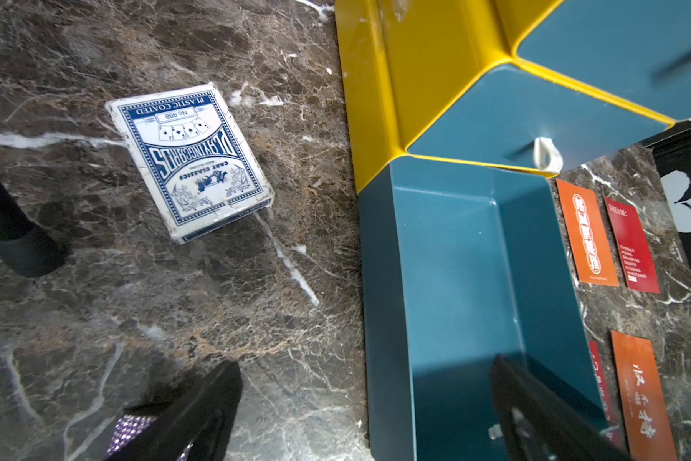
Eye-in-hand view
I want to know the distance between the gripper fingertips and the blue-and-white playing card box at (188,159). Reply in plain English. From the end effector fingertips to the blue-and-white playing card box at (188,159) it is 16.2 centimeters.
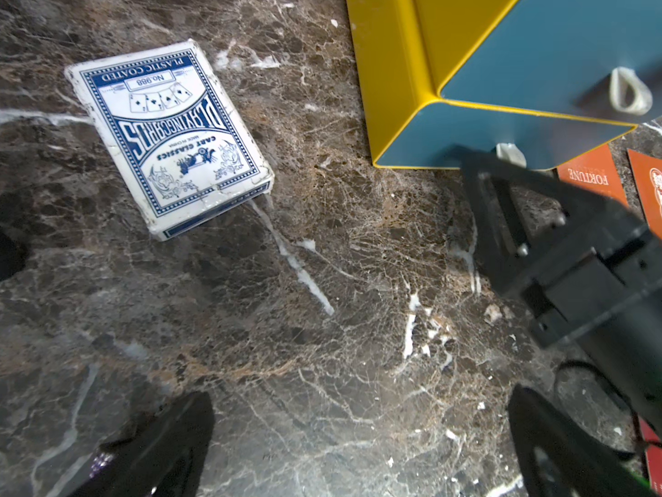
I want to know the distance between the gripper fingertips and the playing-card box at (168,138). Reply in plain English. From the end effector fingertips to the playing-card box at (168,138) it is 15.0 centimeters.
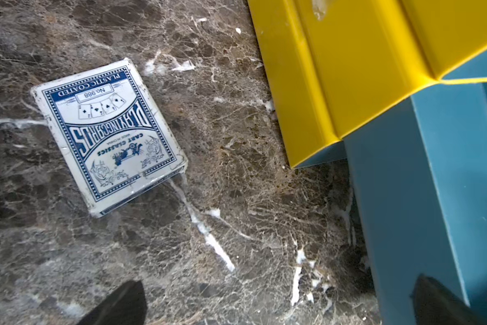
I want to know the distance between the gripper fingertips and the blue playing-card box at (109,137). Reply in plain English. From the end effector fingertips to the blue playing-card box at (109,137) it is 15.6 centimeters.
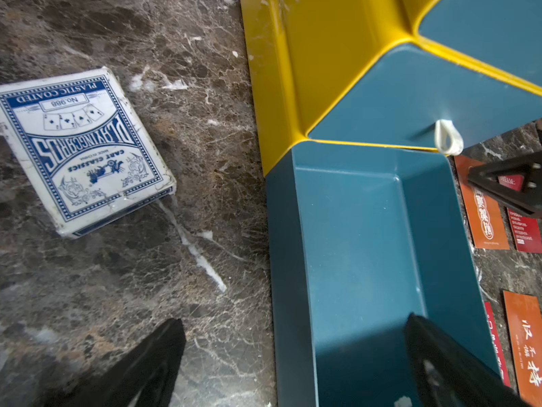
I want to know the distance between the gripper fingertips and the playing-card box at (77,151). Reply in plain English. From the end effector fingertips to the playing-card box at (77,151) it is 15.9 centimeters.
